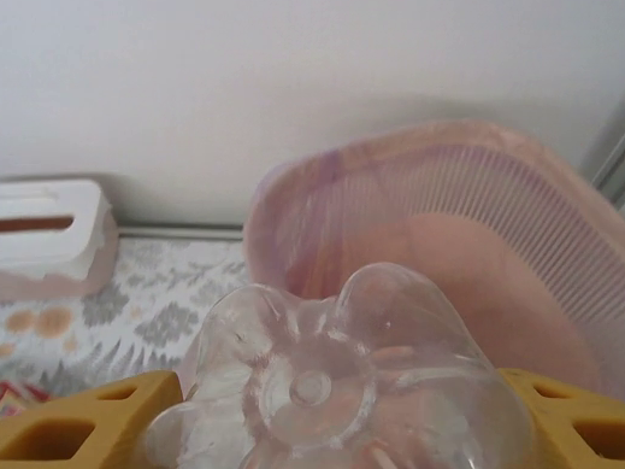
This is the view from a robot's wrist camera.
> From the camera's point of view, is the spot at pixel (487, 100) more than 1000 mm away? Answer in JSON.
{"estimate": false}
> Report the depth value at the spot at pixel (106, 62). (in millimeters) No need to be exact. Answer in JSON.
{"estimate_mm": 491}
> Could you check which is nearer to the camera, the spot at pixel (367, 162) or the spot at pixel (146, 56)? Answer in JSON.
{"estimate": "spot at pixel (367, 162)"}
> Need depth of the spot at pixel (45, 87) from the camera. (in millimeters) No need to be exact. Answer in JSON.
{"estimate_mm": 520}
> How far away from the viewer does the spot at pixel (129, 159) sit? (in millimeters) No need to be exact. Answer in JSON.
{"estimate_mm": 609}
> Along the viewing direction, how far away is the spot at pixel (450, 91)? (in millimeters) No need to be exact. Answer in JSON.
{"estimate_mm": 509}
> Estimate the true distance between the spot at pixel (45, 87) and the spot at pixel (487, 100). (in millimeters) No need to be exact. Answer in JSON.
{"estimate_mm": 486}
